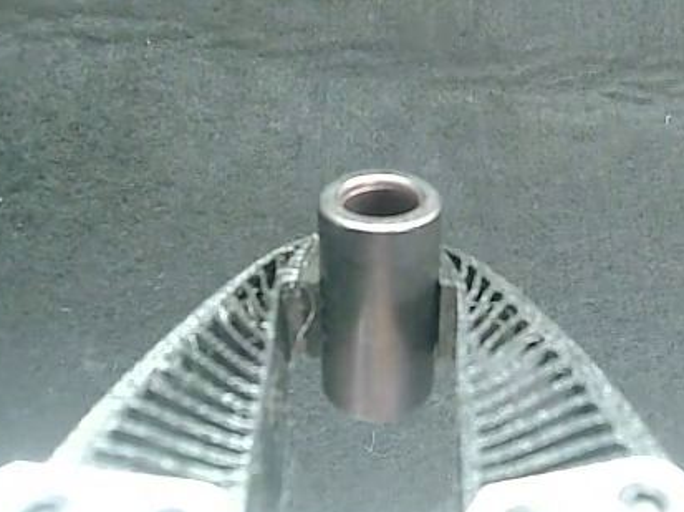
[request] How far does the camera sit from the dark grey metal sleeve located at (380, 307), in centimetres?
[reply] 11.6 cm or so.
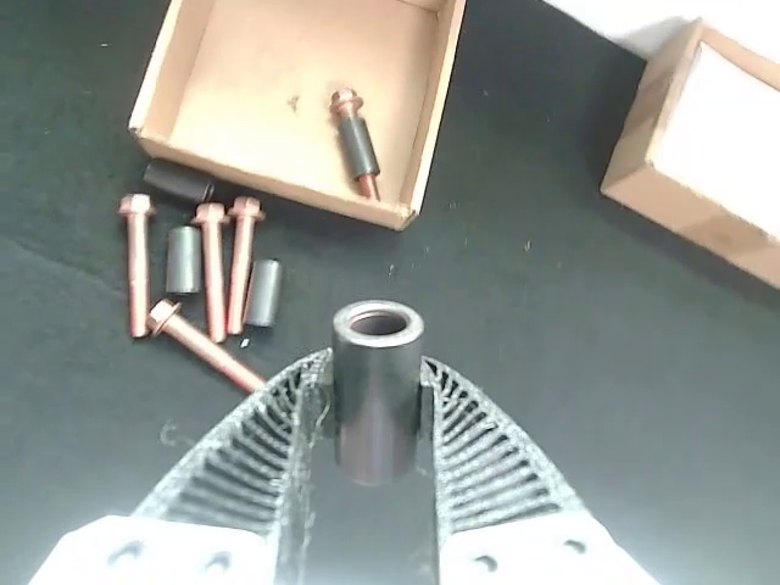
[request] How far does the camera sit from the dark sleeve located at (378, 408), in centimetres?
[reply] 11.7 cm or so.
